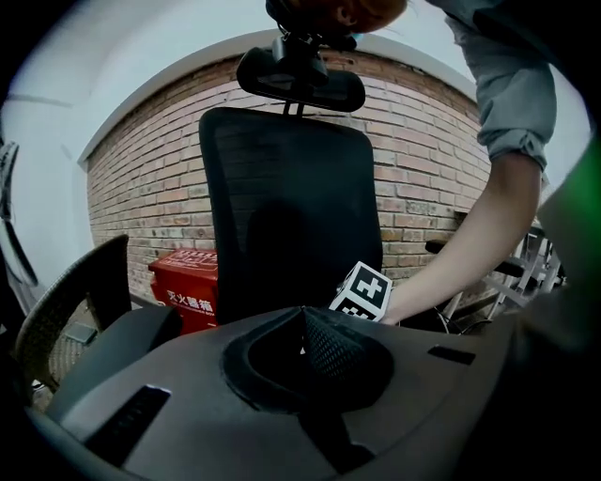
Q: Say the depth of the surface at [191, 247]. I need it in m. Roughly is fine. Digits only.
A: 0.55
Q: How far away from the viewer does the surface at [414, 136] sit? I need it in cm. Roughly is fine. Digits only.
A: 45
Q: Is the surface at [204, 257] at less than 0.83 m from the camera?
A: yes
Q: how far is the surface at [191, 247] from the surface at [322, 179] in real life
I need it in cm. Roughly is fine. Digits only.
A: 64
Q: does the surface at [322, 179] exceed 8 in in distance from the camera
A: yes
